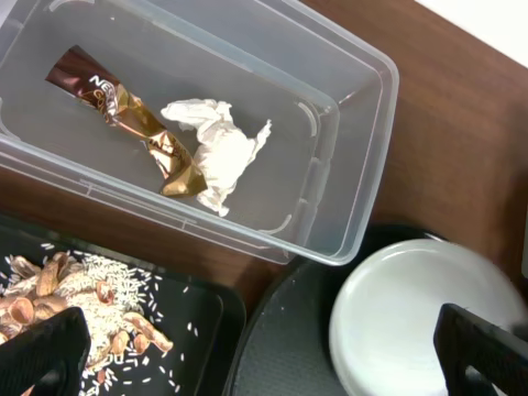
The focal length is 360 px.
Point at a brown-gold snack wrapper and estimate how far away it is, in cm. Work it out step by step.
Pixel: (79, 76)
Edge pixels: (61, 58), (197, 193)
Span in pixels = √((197 − 61)² + (193 − 58)²) = 192 px
True span ≈ 14.5 cm
Distance from the camera = focal length × true span / span in pixels = 360 × 14.5 / 192 = 27.2 cm
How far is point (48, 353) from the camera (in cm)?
7.8
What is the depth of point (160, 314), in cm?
31.0
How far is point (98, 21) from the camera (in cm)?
32.6
